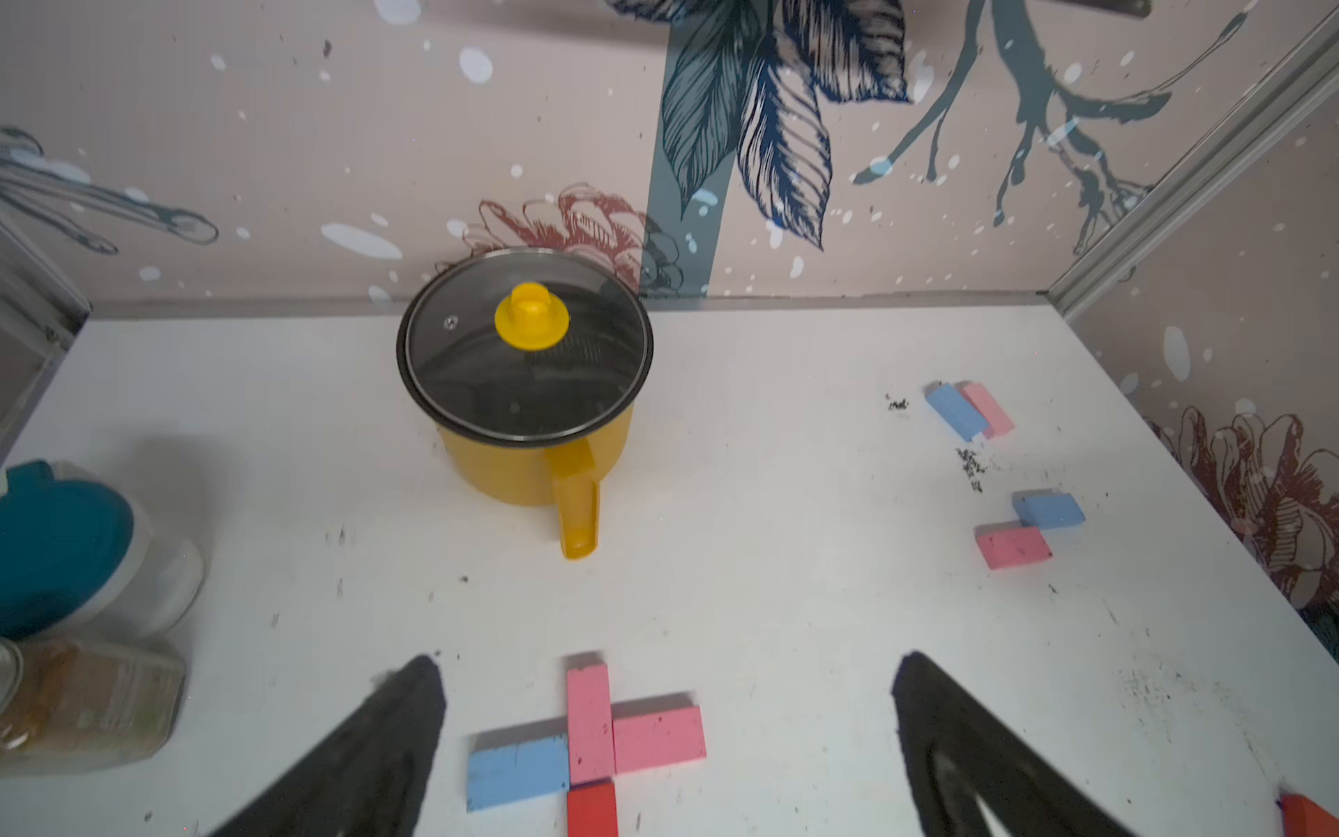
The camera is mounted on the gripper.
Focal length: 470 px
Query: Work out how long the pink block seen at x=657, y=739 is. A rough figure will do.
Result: 59 millimetres
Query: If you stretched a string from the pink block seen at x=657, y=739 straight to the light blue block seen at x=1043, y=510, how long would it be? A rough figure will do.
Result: 421 millimetres
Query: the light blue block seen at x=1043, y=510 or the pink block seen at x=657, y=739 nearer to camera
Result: the pink block
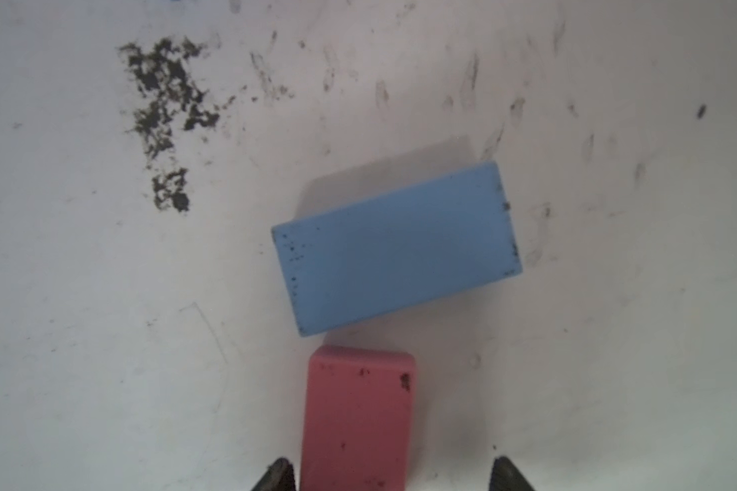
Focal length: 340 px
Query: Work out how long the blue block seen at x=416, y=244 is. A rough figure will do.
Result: 60 millimetres
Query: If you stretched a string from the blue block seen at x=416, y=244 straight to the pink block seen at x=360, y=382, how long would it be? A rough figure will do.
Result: 36 millimetres
